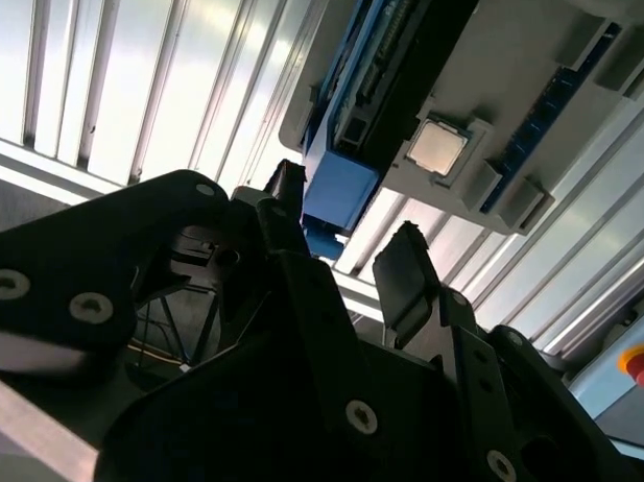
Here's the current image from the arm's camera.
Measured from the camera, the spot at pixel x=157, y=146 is twelve inches away.
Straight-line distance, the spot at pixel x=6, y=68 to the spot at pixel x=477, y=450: fourteen inches.
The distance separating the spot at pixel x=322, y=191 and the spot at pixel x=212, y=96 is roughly seven inches.
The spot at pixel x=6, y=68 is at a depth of eleven inches.
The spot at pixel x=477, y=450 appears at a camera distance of three inches.
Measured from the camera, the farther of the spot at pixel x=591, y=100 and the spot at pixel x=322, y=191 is the spot at pixel x=591, y=100.
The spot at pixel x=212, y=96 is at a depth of twelve inches.
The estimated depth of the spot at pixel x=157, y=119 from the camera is twelve inches.
